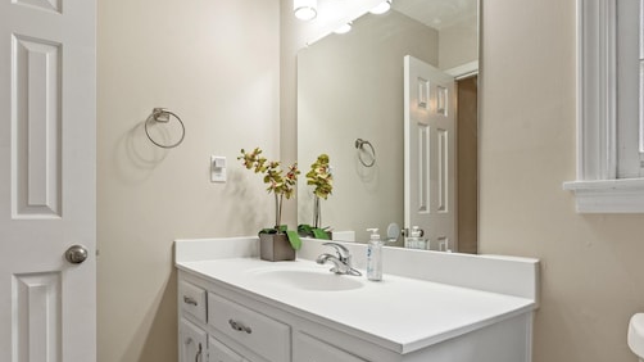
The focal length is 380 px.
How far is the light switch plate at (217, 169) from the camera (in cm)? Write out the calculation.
Opposite edges: (218, 155), (218, 183)
Physical size ~ 13.3 cm
Apparent size = 183 - 155 = 28 px
Depth = focal length * physical size / apparent size = 380 * 13.3 / 28 = 180.5 cm
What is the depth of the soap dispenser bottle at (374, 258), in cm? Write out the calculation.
Opposite edges: (374, 228), (374, 281)
Physical size ~ 18.7 cm
Apparent size = 281 - 228 = 53 px
Depth = focal length * physical size / apparent size = 380 * 18.7 / 53 = 134.1 cm
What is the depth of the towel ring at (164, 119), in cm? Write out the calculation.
Opposite edges: (143, 128), (186, 128)
Physical size ~ 19.1 cm
Apparent size = 186 - 143 = 43 px
Depth = focal length * physical size / apparent size = 380 * 19.1 / 43 = 168.8 cm
